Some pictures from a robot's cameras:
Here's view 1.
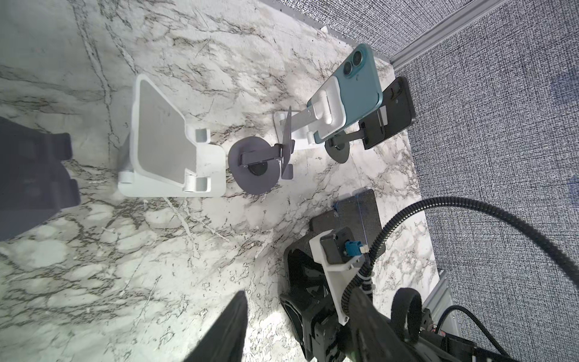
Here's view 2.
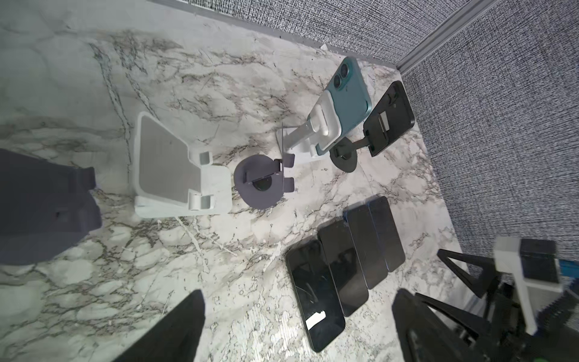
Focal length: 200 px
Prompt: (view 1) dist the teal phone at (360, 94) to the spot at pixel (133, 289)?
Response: Best guess: 0.318 metres.

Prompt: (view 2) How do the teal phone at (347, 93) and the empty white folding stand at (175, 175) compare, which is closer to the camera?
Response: The nearer one is the empty white folding stand.

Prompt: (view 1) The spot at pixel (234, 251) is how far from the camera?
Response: Around 0.274 metres.

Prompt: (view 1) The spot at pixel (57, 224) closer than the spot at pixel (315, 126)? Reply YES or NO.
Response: YES.

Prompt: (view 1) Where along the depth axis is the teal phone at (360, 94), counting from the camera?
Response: That's 0.243 metres.

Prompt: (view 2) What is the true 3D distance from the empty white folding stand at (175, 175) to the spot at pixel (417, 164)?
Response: About 0.628 metres apart.

